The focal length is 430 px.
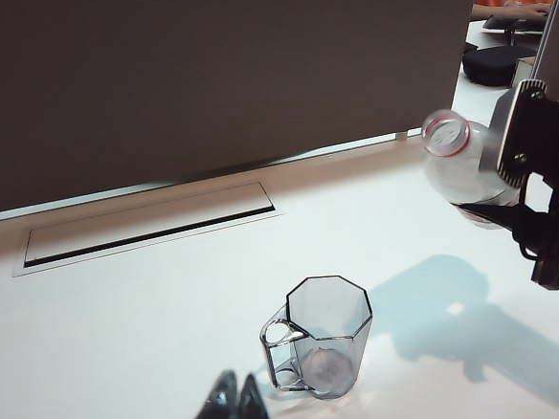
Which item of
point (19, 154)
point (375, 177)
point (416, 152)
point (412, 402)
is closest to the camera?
point (412, 402)

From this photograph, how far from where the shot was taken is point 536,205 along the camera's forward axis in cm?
68.1

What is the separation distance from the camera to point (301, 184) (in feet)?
2.493

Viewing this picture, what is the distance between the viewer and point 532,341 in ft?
1.570

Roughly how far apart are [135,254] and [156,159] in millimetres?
173

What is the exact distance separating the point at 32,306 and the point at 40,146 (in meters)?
0.237

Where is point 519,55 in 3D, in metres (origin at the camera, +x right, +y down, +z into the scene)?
(0.605, -0.390, 1.105)

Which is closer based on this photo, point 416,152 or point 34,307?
point 34,307

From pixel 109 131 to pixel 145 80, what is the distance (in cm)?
9.8

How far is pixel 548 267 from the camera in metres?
0.333

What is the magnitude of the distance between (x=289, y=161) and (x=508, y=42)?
97.2 cm

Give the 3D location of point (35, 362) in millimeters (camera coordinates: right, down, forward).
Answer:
(-271, 170, 486)

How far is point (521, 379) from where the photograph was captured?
1.450 feet

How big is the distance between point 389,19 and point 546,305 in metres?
0.482

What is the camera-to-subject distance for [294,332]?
0.381 metres

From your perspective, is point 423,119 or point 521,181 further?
point 423,119

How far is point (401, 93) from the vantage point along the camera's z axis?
2.626 ft

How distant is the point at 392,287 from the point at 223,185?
35.7 cm

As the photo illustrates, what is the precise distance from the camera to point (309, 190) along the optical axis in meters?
0.742

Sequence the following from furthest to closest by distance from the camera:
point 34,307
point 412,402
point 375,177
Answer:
point 375,177 → point 34,307 → point 412,402

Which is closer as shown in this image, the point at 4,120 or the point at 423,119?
the point at 4,120

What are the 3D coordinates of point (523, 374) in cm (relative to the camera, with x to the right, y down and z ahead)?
(25.2, 17.1, 44.7)

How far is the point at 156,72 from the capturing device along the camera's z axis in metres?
0.634
